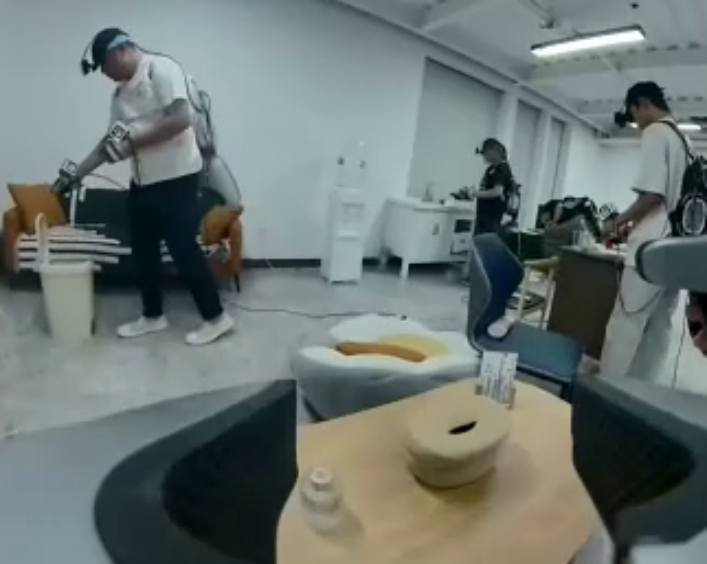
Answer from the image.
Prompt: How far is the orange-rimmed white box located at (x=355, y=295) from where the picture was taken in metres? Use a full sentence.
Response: This photo doesn't show any orange-rimmed white box.

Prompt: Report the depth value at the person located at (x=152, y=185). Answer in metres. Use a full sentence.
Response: The picture puts the person located at (x=152, y=185) at a depth of 1.53m.

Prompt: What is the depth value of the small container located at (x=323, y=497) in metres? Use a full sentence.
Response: Looking through the camera, the small container located at (x=323, y=497) is about 0.47m away.

